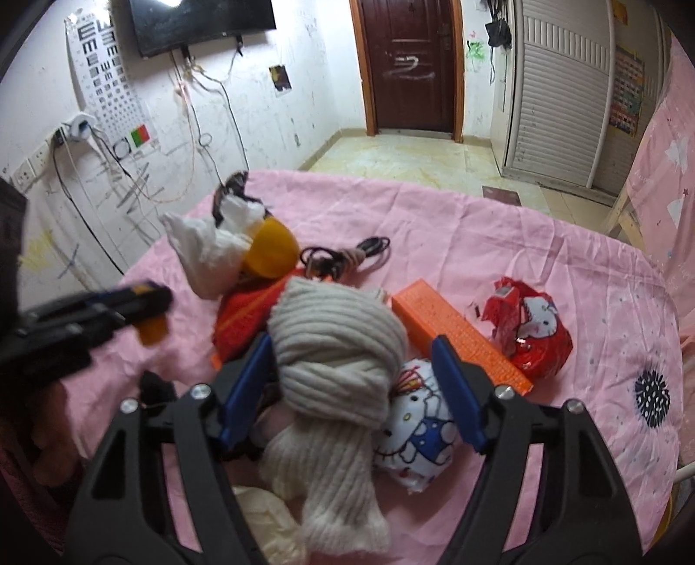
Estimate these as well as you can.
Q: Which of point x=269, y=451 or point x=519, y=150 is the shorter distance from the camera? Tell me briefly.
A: That would be point x=269, y=451.
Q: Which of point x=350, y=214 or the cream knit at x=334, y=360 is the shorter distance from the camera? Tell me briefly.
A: That would be the cream knit at x=334, y=360.
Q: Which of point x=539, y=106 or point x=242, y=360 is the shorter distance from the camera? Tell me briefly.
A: That would be point x=242, y=360.
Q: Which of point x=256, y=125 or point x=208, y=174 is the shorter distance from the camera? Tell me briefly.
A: That would be point x=208, y=174.
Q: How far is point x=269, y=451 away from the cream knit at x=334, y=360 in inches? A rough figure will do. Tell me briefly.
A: Close to 2in.
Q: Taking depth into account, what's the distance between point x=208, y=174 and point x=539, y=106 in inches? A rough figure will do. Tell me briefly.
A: The distance is about 78in.
